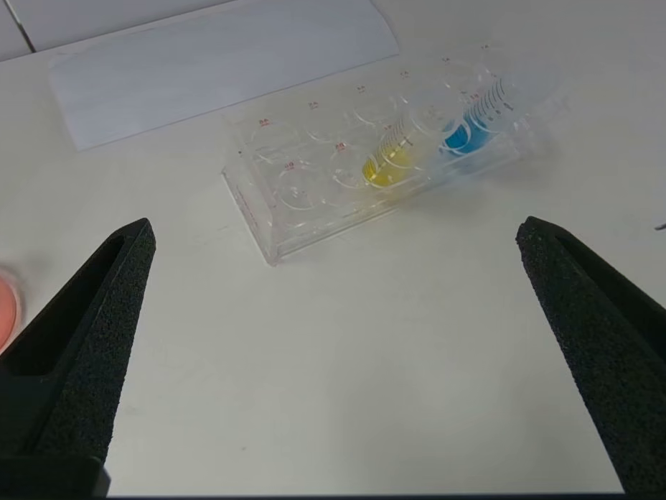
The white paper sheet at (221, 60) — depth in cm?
It's 40.1 cm away.
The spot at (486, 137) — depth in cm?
It's 33.3 cm away.
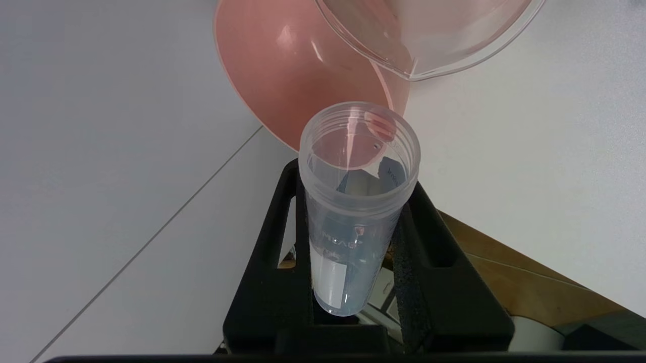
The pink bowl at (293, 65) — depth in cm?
It's 28.5 cm away.
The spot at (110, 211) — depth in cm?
It's 31.2 cm away.
